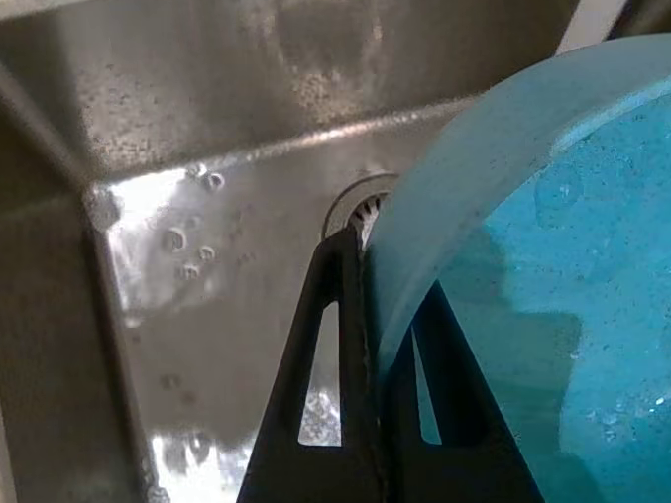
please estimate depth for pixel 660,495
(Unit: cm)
about 15.3 centimeters
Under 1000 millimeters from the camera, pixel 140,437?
yes
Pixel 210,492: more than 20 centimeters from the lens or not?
yes
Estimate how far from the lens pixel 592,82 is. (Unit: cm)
about 9.7 centimeters
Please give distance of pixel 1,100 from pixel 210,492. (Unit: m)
about 0.294 meters
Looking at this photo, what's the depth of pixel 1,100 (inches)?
about 14.8 inches
